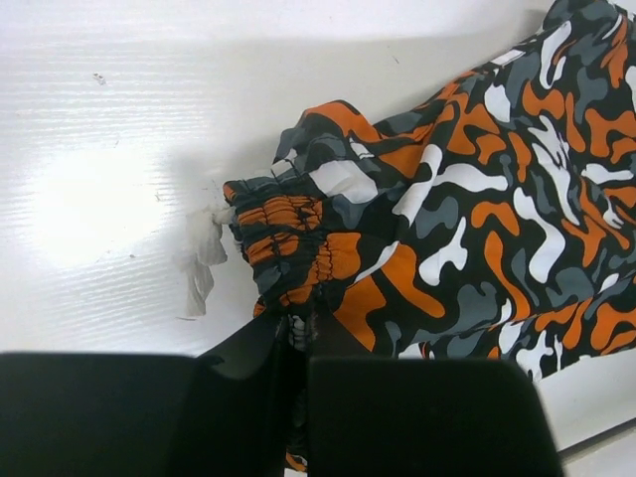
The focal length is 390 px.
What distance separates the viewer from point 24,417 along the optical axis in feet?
0.101

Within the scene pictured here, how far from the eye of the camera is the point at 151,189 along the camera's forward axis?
262 millimetres

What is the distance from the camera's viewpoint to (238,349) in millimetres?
82

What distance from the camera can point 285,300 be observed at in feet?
0.389

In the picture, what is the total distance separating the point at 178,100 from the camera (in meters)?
0.260

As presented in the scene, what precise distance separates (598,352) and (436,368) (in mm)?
430

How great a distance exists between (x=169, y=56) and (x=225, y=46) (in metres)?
0.038

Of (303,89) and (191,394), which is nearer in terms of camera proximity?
(191,394)

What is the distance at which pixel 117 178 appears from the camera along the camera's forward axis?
25.5 cm

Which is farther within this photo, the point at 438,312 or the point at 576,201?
the point at 576,201

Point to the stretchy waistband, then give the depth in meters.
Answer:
[288,238], 0.162 meters

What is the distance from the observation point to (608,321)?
0.364 meters

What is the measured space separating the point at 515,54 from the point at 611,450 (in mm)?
447

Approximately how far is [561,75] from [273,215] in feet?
1.004

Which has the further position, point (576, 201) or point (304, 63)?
point (576, 201)

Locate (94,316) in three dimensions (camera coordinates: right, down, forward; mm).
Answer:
(-150, 50, 261)

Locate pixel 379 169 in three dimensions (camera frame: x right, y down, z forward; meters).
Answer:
(0.037, -0.043, 0.234)

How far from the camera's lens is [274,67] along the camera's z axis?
0.277m
